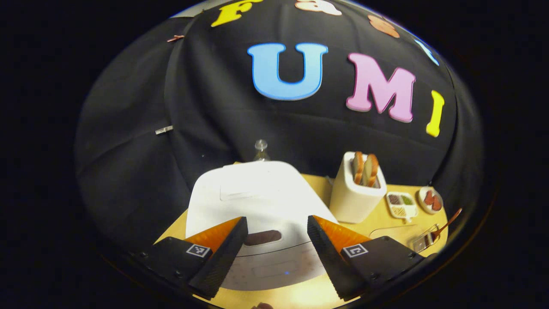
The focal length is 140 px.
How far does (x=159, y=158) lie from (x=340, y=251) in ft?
2.692

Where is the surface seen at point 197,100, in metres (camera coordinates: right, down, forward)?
(-0.368, -0.303, 0.515)

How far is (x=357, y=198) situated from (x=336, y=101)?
37.6cm

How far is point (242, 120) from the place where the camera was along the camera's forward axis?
0.534 meters

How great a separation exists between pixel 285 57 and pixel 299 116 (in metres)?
0.274

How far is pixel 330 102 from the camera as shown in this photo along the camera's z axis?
0.436 meters

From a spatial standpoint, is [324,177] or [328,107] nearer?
[328,107]

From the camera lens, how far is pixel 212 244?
0.080m

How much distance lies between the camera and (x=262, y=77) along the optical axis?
437 millimetres

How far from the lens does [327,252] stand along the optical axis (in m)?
0.078

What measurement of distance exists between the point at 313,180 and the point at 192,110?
0.663 meters

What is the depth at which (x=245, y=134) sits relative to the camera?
21.98 inches

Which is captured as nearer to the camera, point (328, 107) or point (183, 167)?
point (328, 107)

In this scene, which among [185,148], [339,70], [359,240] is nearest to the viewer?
[359,240]

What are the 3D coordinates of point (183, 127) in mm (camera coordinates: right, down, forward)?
(-476, -174, 573)

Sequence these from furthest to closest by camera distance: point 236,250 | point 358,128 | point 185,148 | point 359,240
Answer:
point 185,148
point 358,128
point 236,250
point 359,240

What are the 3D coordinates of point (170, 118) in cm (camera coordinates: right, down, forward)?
(-55.3, -22.9, 53.4)

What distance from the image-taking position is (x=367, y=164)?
29.5 cm

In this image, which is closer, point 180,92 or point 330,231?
point 330,231

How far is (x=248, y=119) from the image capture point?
530 millimetres

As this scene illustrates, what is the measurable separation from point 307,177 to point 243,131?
1.128ft

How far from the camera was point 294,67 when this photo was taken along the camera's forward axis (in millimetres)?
395

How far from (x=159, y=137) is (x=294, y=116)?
0.683 m
